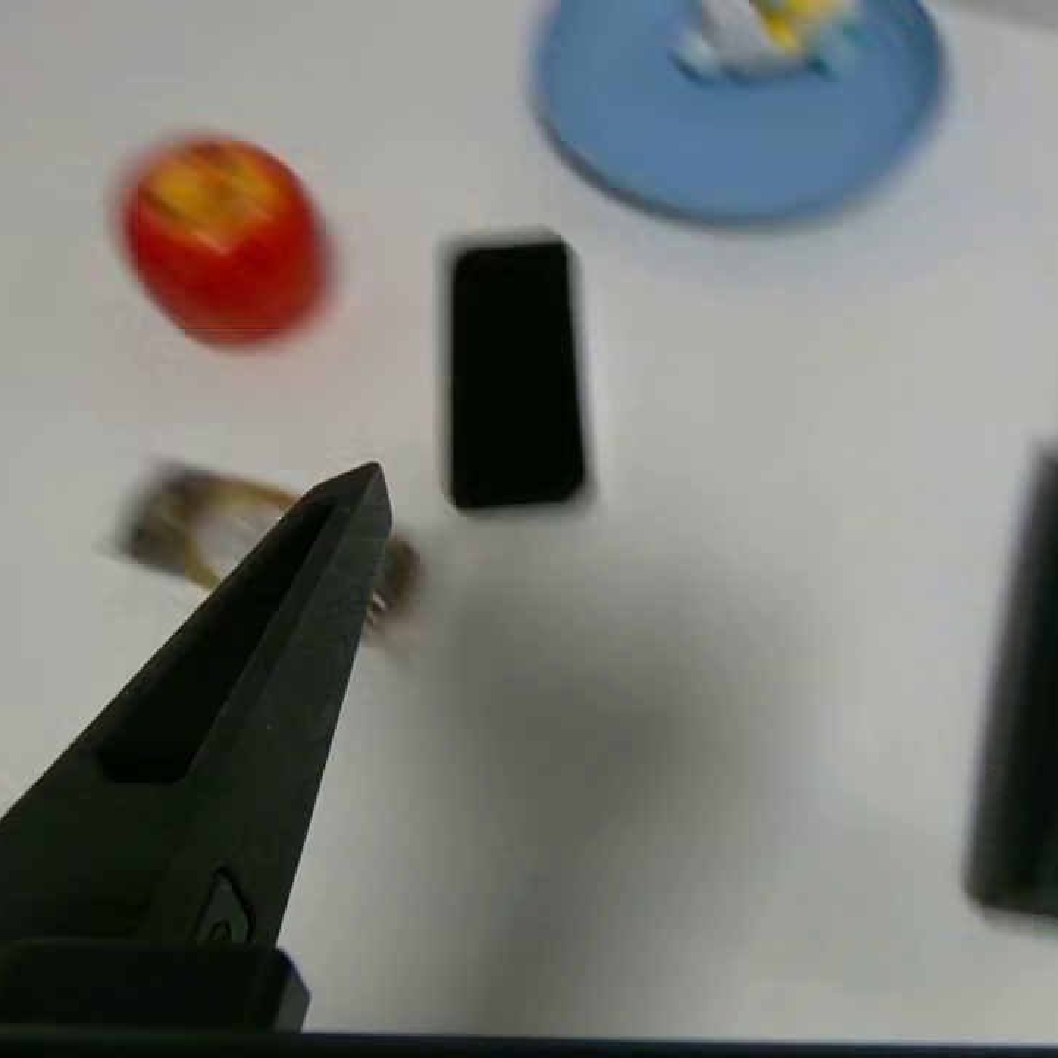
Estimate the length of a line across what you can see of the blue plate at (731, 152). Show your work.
Physical size ≈ 18.4 cm
Edge pixels: (540, 112), (933, 112)
Size in pixels = 933 - 540 = 393 px
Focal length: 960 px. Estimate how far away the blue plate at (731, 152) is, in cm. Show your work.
Distance = focal length × physical size / size in pixels = 960 × 18.4 / 393 = 44.9 cm
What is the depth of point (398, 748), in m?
0.336
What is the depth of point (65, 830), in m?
0.068
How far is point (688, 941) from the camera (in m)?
0.311
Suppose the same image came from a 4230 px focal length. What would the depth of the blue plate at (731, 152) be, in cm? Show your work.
Distance = focal length × physical size / size in pixels = 4230 × 18.4 / 393 = 198.0 cm
